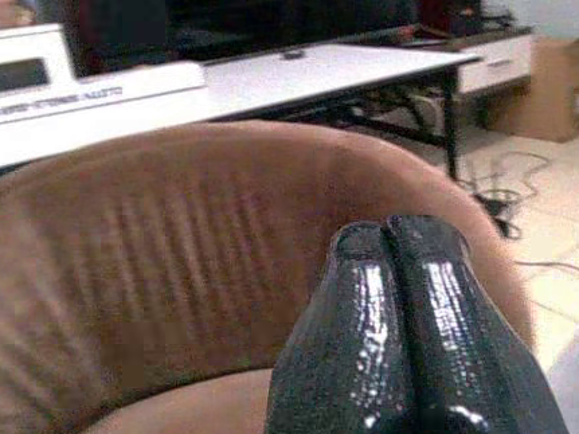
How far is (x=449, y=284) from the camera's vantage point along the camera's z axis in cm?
7.1

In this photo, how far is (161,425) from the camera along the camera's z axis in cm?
78.9

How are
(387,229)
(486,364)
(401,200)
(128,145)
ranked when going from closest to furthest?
(486,364) → (387,229) → (401,200) → (128,145)

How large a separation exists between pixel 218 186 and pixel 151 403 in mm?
336

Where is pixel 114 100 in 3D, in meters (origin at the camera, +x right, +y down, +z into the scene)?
(-0.398, -0.269, 1.286)

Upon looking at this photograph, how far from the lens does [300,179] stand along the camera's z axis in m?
0.844

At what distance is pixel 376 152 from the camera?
2.718ft

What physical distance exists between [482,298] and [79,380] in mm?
832

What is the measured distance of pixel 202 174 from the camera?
33.93 inches

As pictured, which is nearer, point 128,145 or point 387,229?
point 387,229

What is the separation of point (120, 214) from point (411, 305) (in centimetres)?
80.8

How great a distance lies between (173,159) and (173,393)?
35.4 centimetres

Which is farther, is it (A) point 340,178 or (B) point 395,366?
(A) point 340,178

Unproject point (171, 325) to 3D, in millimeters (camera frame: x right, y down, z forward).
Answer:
(-174, 161, 842)

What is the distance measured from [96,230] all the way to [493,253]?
0.556 meters

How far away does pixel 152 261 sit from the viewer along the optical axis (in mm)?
833

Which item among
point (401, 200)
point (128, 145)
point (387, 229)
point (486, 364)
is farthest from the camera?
point (128, 145)

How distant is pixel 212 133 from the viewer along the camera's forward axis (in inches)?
35.40

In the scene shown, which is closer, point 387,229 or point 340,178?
point 387,229

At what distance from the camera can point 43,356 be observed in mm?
777

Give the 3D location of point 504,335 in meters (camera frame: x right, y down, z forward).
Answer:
(0.027, 0.015, 0.068)

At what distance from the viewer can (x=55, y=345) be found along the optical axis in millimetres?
788

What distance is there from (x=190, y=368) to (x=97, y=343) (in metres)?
0.140
